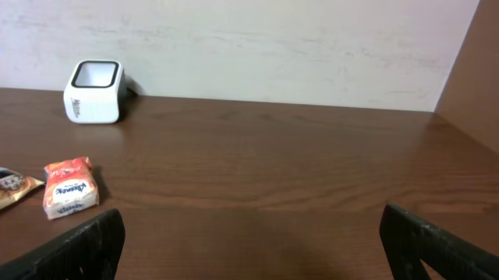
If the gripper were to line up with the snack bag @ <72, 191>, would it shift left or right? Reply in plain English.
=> Compared with the jaws, the snack bag @ <72, 191> is off to the left.
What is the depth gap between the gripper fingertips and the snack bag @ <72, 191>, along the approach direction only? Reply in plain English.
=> Counting only the direction the gripper points, the snack bag @ <72, 191> is ahead of the jaw tips by 157 mm.
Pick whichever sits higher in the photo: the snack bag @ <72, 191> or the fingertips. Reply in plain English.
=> In the photo, the snack bag @ <72, 191> appears higher than the fingertips.
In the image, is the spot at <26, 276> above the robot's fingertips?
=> No.
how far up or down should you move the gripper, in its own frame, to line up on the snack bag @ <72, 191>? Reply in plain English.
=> The TCP, moving up or down in the tool frame to center on the snack bag @ <72, 191>, needs to go 99 mm down.
